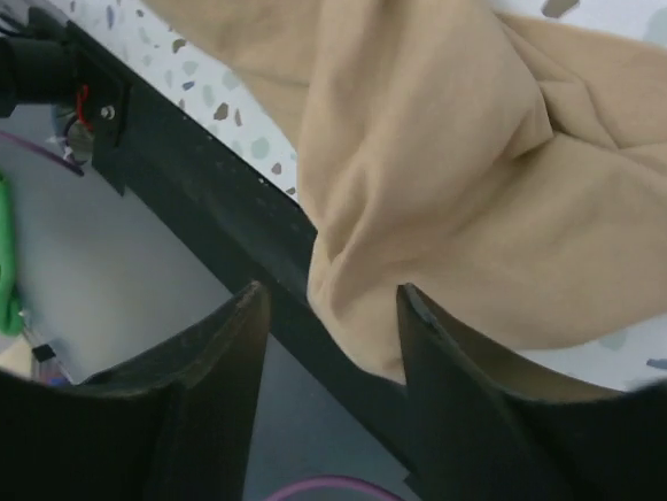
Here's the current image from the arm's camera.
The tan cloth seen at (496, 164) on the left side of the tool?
No
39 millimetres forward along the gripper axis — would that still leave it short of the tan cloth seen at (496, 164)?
Yes
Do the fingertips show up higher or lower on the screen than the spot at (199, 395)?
Higher
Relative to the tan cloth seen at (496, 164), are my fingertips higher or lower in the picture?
Lower
